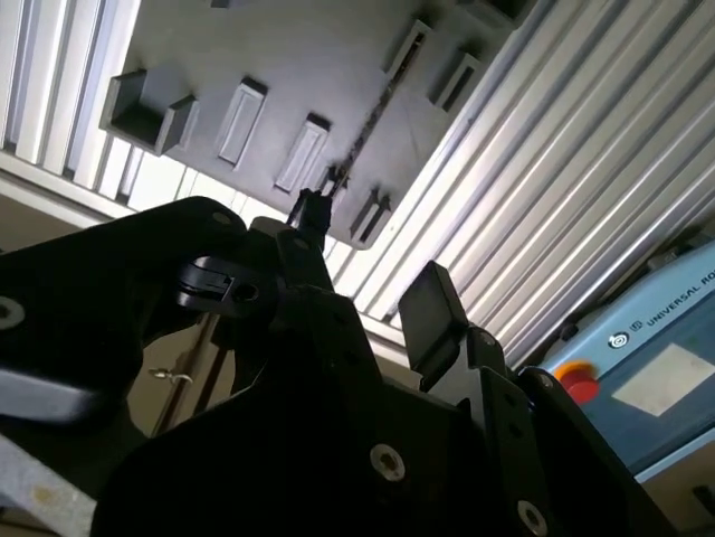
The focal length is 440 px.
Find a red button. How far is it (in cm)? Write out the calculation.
Pixel: (579, 383)
Edge pixels: (572, 370), (589, 400)
Size in the image = √((589 - 572)² + (400 - 370)²) = 34 px
True size ≈ 2.9 cm
Distance from the camera = focal length × true size / size in the image = 440 × 2.9 / 34 = 37.5 cm
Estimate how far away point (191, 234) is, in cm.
9.5
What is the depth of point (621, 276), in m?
0.38
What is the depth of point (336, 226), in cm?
34.1
